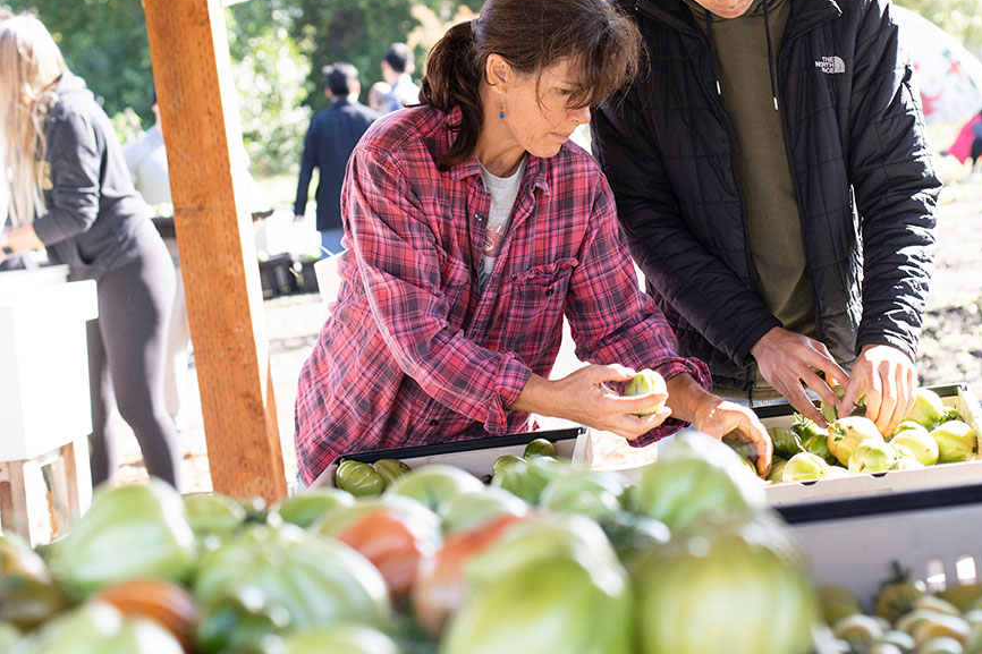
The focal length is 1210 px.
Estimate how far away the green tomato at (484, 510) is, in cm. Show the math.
Edge pixels: (442, 528), (530, 506)
Physical size ≈ 7.0 cm
Apparent size = √((530 - 442)² + (528 - 506)²) = 91 px
Depth = focal length × physical size / apparent size = 1210 × 7.0 / 91 = 93.1 cm
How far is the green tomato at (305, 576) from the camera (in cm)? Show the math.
Edge pixels: (199, 567), (392, 607)
Physical size ≈ 13.2 cm
Apparent size = √((392 - 199)² + (607 - 567)²) = 197 px
Depth = focal length × physical size / apparent size = 1210 × 13.2 / 197 = 81.1 cm
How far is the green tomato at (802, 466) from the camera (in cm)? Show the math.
Edge pixels: (781, 473), (831, 467)
Physical size ≈ 7.3 cm
Apparent size = √((831 - 781)² + (473 - 467)²) = 50 px
Depth = focal length × physical size / apparent size = 1210 × 7.3 / 50 = 176.7 cm
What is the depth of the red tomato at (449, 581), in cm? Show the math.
Edge pixels: (508, 513), (426, 629)
Physical size ≈ 9.4 cm
Apparent size = √((508 - 426)² + (629 - 513)²) = 142 px
Depth = focal length × physical size / apparent size = 1210 × 9.4 / 142 = 80.1 cm
